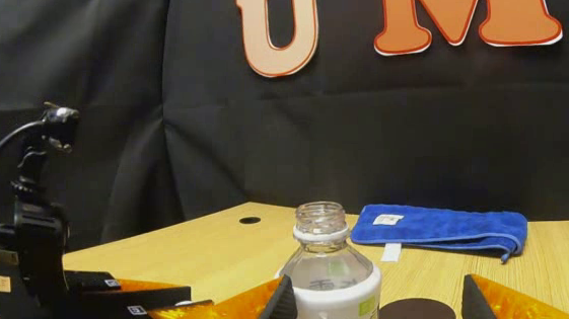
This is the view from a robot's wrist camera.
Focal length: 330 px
Depth to the dark round coaster seen at (416, 317), please. About 29.6 cm
Quick one: the spot at pixel (279, 146) nearer the lens than the spot at pixel (557, 84)? No
Could you estimate how far the spot at pixel (372, 10) is from the camera? About 53.9 cm
Depth to the spot at pixel (452, 70), please. About 46.5 cm
Give me the difference in range between the spot at pixel (549, 224) and the spot at pixel (312, 231), the first being farther. About 25.3 cm
The spot at pixel (470, 240) — depth? About 40.9 cm
